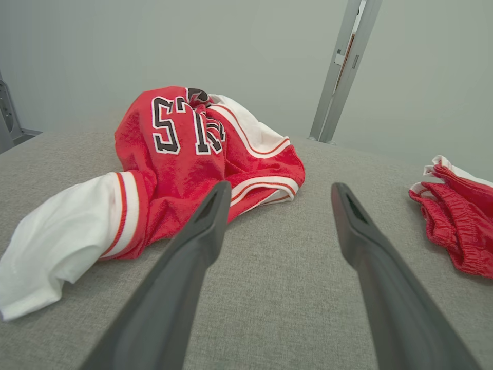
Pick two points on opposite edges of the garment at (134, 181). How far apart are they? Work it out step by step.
Real size ≈ 26.8 cm
Opposite edges: (13, 234), (265, 125)
Size in the image = √((265 − 13)² + (234 − 125)²) = 275 px
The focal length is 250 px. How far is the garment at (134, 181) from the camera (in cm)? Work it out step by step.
Distance = focal length × real size ÷ size in the image = 250 × 26.8 ÷ 275 = 24.4 cm
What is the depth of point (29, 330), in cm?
15.3
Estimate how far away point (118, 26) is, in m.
0.664
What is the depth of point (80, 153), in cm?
30.6
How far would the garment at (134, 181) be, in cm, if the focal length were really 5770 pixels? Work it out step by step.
Distance = focal length × real size ÷ size in the image = 5770 × 26.8 ÷ 275 = 562.3 cm
